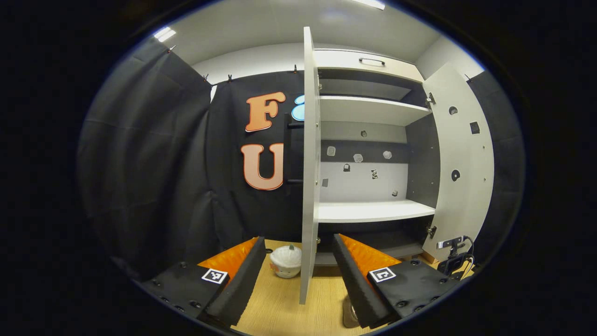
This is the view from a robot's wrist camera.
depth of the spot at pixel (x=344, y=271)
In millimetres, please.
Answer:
approx. 88 millimetres
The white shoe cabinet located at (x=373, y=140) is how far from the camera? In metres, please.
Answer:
approx. 0.706 metres
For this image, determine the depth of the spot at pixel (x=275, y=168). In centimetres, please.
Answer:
approx. 86.1 centimetres
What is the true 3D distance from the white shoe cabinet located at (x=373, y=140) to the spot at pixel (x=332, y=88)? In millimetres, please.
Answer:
approx. 380 millimetres
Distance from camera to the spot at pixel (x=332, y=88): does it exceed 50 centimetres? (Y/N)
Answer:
Y
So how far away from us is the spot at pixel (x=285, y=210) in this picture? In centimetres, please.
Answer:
approx. 86.7 centimetres
